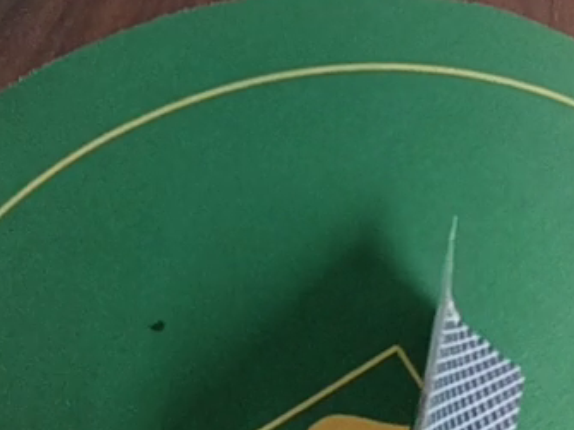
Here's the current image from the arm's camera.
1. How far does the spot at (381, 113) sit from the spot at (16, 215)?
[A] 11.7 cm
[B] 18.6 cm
[A]
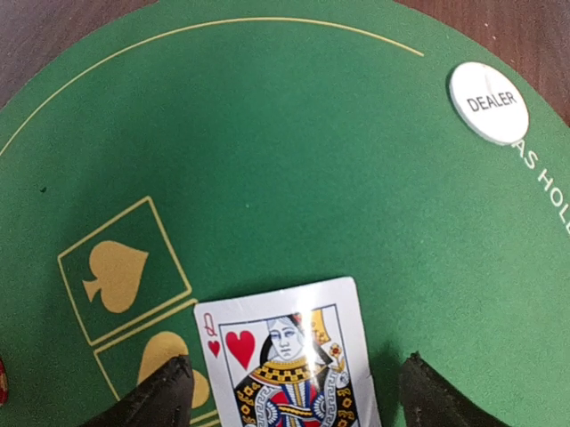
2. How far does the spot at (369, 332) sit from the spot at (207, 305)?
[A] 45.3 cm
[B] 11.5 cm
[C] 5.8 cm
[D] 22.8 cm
[C]
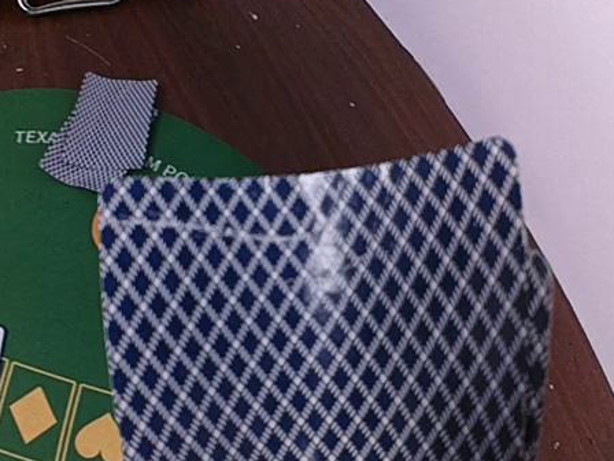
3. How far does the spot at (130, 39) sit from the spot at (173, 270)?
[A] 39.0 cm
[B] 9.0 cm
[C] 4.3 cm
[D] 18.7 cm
[A]
